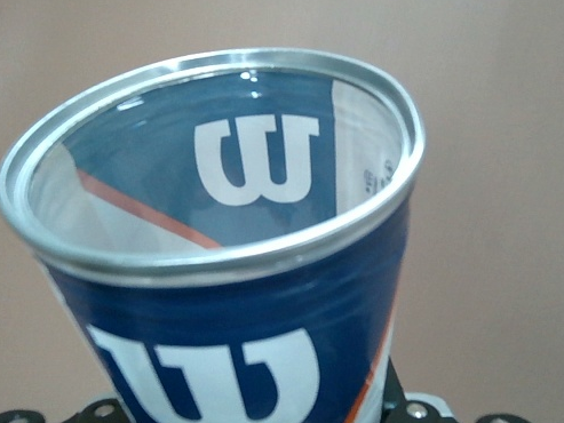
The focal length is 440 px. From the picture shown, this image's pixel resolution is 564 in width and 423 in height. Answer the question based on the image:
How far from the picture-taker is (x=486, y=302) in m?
0.279

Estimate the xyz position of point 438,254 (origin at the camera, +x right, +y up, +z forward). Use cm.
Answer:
(10.3, -2.8, 28.7)

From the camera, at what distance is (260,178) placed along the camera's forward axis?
142 mm

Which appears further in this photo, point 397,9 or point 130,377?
point 397,9

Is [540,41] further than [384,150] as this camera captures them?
Yes

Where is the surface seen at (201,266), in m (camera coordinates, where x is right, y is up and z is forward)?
(-0.011, -0.008, 0.064)

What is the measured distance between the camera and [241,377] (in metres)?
0.077

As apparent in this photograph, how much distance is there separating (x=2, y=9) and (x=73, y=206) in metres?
0.312

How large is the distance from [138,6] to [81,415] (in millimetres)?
313

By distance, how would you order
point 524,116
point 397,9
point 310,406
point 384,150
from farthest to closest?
point 397,9
point 524,116
point 384,150
point 310,406

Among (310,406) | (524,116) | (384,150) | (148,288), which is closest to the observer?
(148,288)

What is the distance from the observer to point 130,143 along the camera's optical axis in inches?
4.99

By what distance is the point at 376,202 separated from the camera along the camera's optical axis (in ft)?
0.252

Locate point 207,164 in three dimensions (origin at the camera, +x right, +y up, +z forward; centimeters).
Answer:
(-2.3, 1.5, 13.9)

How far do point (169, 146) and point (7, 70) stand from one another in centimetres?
26.7

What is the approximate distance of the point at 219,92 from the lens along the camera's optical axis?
13.2 centimetres

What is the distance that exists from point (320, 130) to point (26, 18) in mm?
314

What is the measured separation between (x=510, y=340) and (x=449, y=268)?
0.058 meters

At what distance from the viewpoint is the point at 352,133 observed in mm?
122

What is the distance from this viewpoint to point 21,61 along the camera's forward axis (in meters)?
0.329

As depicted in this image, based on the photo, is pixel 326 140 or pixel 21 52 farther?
pixel 21 52

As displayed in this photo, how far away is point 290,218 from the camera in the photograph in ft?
0.479
